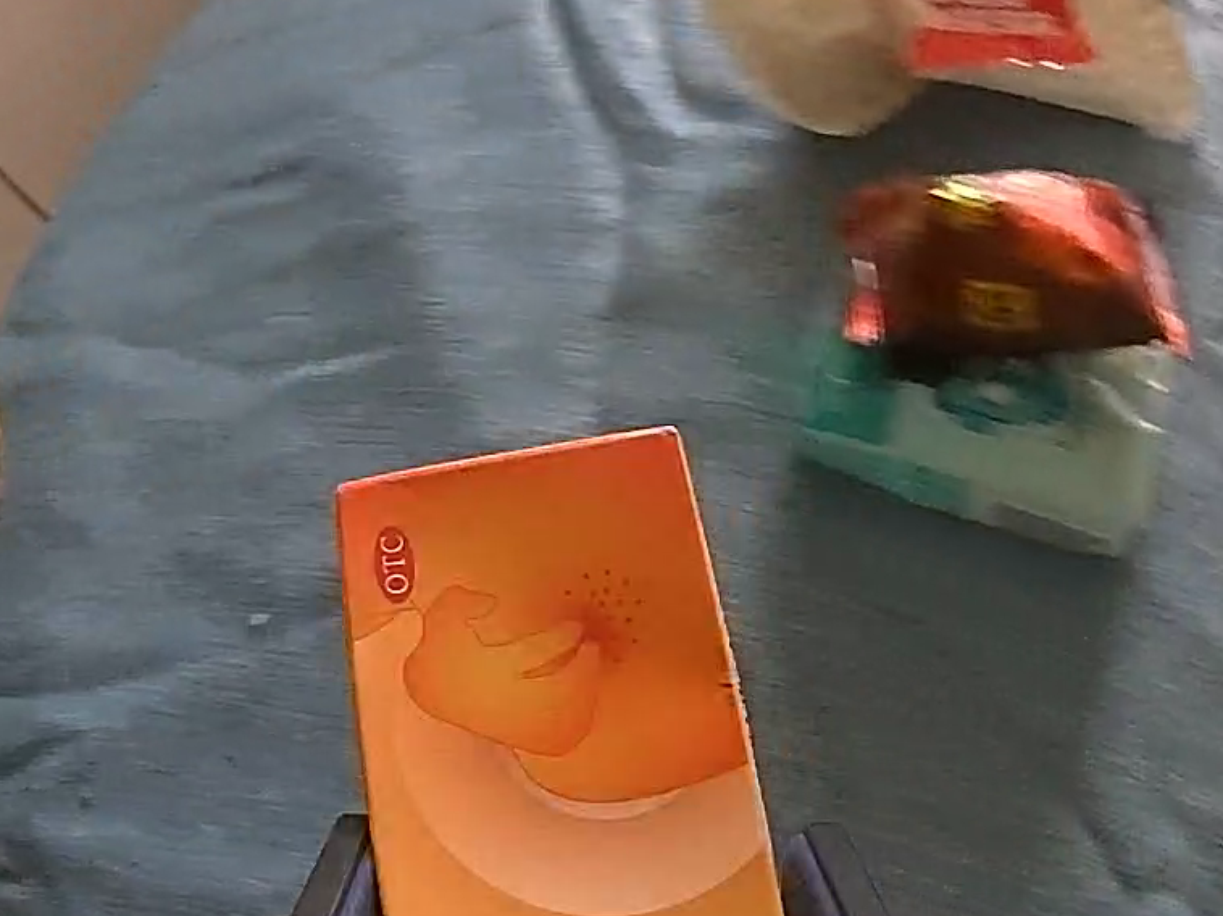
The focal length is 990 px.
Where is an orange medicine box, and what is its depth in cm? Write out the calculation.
Position in the image: (570, 761)
Opposite edges: (377, 887), (766, 817)
Size in the image = √((766 − 377)² + (887 − 817)²) = 395 px
Physical size ≈ 4.6 cm
Depth = focal length × physical size ÷ size in the image = 990 × 4.6 ÷ 395 = 11.5 cm
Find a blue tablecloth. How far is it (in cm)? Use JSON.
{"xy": [441, 149], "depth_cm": 26.3}
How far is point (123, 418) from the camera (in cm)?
25.5
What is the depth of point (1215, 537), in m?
0.180
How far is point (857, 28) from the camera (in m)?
0.206
